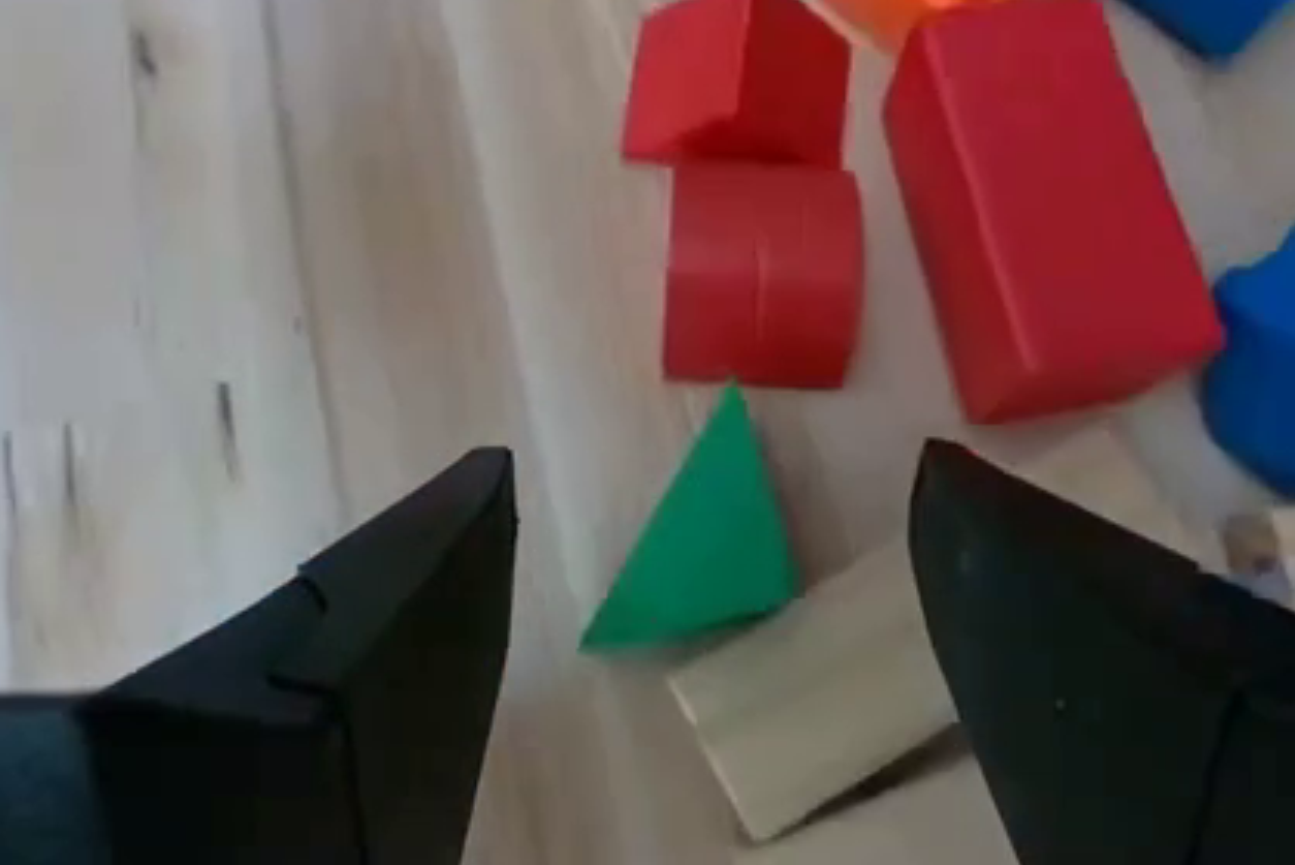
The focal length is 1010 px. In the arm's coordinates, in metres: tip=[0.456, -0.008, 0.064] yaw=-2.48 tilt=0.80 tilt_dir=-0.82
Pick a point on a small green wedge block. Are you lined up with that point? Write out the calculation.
Small green wedge block: pixel (698, 528)
Where the gripper would land, going straight down: (710, 543)
Gap right in the image ≈ -0.002 m
Gap up in the image ≈ 0.003 m
Image right, in the arm's axes = (cos(yaw), sin(yaw)) = (cos(-2.48), sin(-2.48)) = (-0.789, -0.614)
Image up, in the arm's axes = (-sin(yaw), cos(yaw)) = (0.614, -0.789)
Move = gap right × image right + gap up × image up = -0.002 × (-0.789, -0.614) + 0.003 × (0.614, -0.789) = (0.003, -0.001) m
New position = tip + move = (0.456, -0.008) + (0.003, -0.001) = (0.459, -0.009) m
Length of the move = √(0.003² + (-0.001)²) = 0.003 m
Lined up (within 0.02 m)? 0.003 < 0.02, so yes
